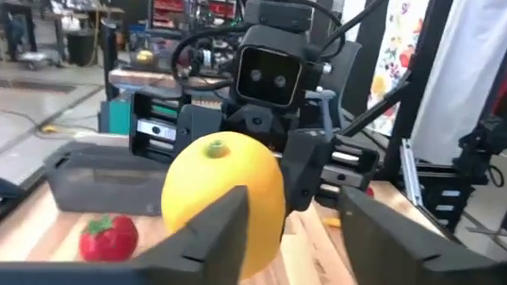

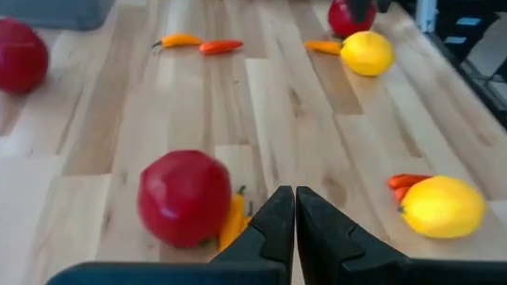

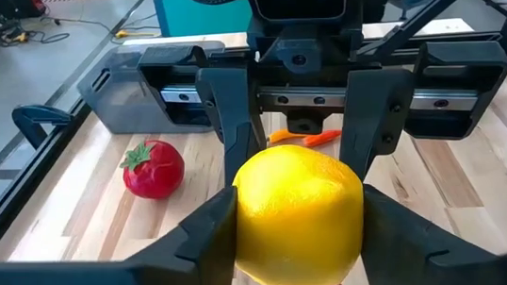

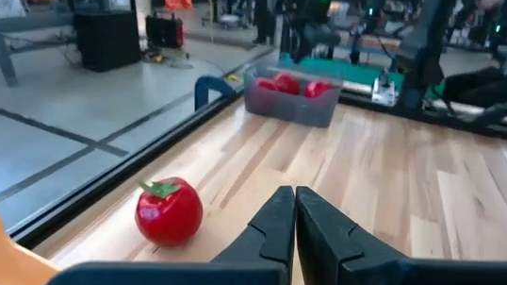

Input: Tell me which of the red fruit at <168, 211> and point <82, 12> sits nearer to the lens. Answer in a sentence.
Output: The red fruit at <168, 211> sits closer.
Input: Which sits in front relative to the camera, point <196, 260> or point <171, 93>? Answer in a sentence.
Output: Point <196, 260> is nearer the lens.
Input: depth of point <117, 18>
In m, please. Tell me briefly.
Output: Close to 3.46 metres.
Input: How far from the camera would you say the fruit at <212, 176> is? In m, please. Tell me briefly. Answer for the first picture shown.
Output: Somewhere near 0.12 metres.
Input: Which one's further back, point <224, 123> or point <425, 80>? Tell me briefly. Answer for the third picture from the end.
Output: Looks like point <425, 80>.
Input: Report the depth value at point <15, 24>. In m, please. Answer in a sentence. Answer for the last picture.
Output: It's about 3.02 metres away.
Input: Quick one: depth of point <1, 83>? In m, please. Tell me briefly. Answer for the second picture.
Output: Around 0.28 metres.
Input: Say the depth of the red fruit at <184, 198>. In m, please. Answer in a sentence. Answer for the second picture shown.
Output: The depth is 0.20 metres.
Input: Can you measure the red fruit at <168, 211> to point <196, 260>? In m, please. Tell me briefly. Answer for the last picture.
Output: approx 0.06 metres
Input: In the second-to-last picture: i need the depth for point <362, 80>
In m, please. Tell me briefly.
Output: About 0.13 metres from the camera.
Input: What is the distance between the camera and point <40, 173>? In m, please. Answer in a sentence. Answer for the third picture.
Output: The depth is 0.42 metres.
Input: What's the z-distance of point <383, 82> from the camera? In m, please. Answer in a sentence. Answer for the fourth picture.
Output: It's roughly 0.80 metres from the lens.
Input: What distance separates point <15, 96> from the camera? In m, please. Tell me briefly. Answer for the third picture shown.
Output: Somewhere near 2.45 metres.
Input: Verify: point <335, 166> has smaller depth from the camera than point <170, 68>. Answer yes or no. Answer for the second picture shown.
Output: yes
